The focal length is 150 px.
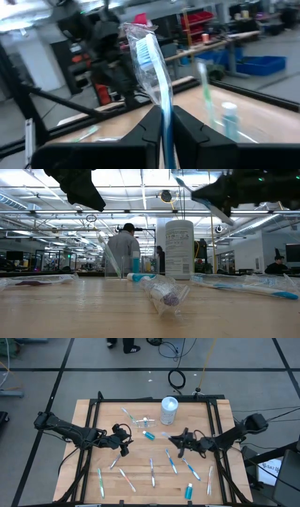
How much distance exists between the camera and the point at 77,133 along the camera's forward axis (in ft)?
1.871

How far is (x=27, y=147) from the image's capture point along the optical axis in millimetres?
490

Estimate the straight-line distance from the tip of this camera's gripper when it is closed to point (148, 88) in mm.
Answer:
20

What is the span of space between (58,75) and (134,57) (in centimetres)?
519.1

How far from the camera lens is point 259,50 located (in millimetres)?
3981

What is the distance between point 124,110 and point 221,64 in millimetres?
2980

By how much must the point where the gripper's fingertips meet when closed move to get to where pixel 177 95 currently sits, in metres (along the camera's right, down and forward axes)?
(0.110, 0.027, 0.563)

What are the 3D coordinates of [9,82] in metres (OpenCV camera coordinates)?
(-0.464, -0.009, 0.495)

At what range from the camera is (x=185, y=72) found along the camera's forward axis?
12.151ft

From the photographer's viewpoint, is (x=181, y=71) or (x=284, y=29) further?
(x=284, y=29)

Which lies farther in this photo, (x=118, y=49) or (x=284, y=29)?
(x=284, y=29)

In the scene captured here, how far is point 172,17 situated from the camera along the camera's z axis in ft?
15.077

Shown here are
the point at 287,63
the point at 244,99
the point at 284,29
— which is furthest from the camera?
the point at 284,29

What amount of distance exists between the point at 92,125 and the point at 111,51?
1.210ft

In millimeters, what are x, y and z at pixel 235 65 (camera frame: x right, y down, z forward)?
(1658, -373, 2920)

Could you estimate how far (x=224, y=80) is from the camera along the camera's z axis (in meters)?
2.838

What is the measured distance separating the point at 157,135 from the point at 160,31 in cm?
479.6

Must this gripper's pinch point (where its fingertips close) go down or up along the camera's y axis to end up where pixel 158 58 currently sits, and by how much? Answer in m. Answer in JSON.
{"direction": "up", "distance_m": 0.038}

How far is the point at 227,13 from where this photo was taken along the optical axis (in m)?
4.780

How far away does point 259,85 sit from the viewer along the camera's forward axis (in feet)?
7.624

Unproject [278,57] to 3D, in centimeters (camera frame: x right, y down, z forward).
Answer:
(229.3, -49.7, 268.9)

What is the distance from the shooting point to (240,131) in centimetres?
36.9

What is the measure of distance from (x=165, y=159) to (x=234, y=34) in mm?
3025

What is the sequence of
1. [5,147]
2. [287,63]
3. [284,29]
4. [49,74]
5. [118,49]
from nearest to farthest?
1. [118,49]
2. [5,147]
3. [287,63]
4. [49,74]
5. [284,29]

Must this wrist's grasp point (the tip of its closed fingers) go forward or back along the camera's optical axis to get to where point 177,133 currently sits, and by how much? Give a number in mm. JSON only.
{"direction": "back", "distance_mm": 25}

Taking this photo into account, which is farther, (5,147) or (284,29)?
(284,29)

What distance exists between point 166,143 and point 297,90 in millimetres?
2643
